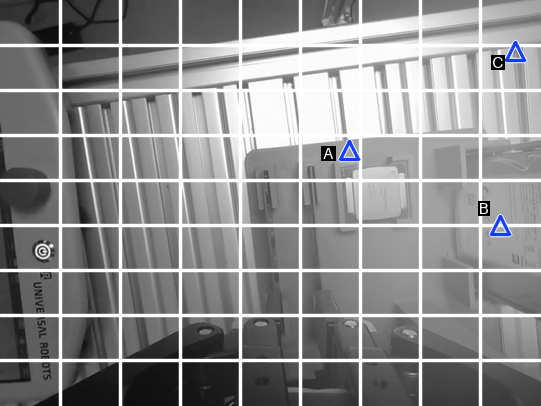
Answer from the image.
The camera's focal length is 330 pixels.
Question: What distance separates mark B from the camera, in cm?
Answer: In this image, the depth of mark B is roughly 22.5 centimeters.

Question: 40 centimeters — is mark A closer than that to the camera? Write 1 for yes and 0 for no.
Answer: 1

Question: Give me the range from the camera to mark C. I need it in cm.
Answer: From the look of it, mark C is 29.2 centimeters from the camera.

